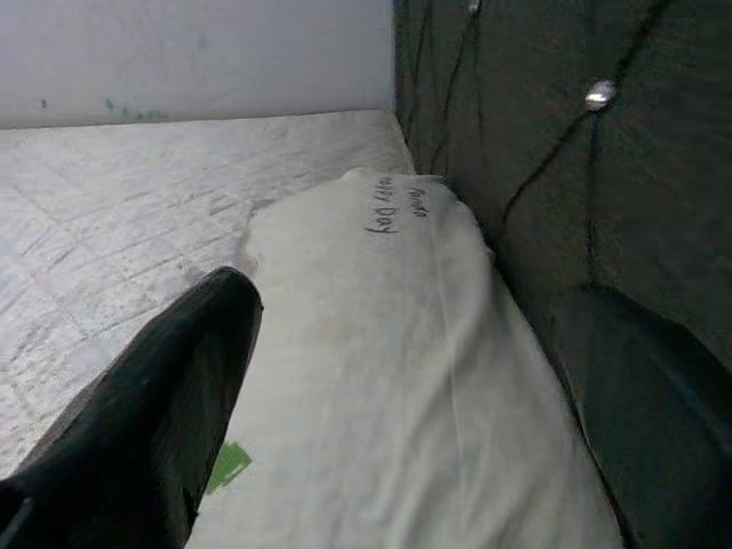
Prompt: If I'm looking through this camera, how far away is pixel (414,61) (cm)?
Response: 90.8 centimetres

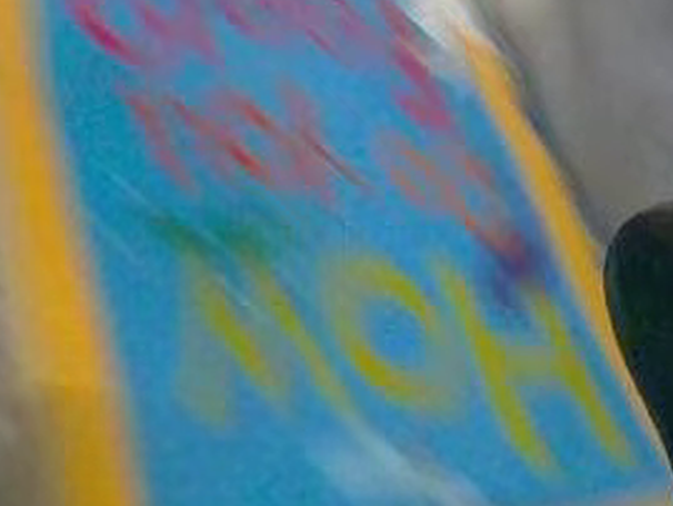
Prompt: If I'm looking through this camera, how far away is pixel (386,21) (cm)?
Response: 24.8 centimetres

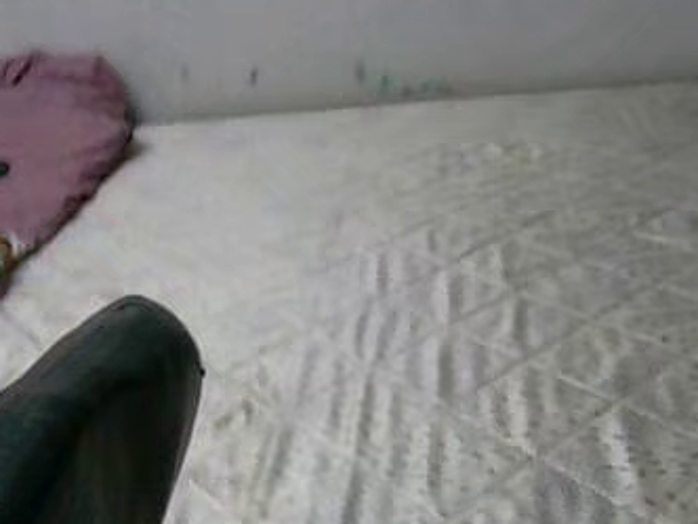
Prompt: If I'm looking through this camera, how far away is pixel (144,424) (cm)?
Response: 8.7 centimetres

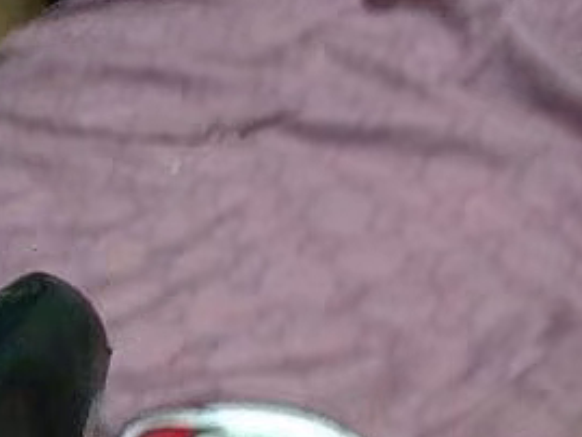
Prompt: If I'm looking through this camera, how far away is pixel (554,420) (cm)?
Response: 16.0 centimetres

